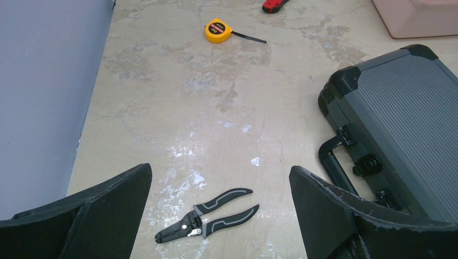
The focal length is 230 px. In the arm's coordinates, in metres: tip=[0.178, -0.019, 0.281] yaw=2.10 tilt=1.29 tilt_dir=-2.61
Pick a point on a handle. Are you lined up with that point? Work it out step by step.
Handle: pixel (226, 222)
Going straight down, the gripper lands at: (228, 215)
Offset right in the picture ≈ -0.003 m
Offset up in the picture ≈ -0.012 m
Picture right, in the arm's axes = (cos(yaw), sin(yaw)) = (cos(2.10), sin(2.10)) = (-0.505, 0.863)
Picture up, in the arm's axes = (-sin(yaw), cos(yaw)) = (-0.863, -0.505)
Move = offset right × picture right + offset up × picture up = -0.003 × (-0.505, 0.863) + (-0.012) × (-0.863, -0.505) = (0.012, 0.003) m
Goal = tip + move = (0.178, -0.019) + (0.012, 0.003) = (0.190, -0.016) m
Distance to move = √(0.012² + 0.003²) = 0.012 m
Lined up (within 0.02 m)? 0.012 < 0.02, so yes
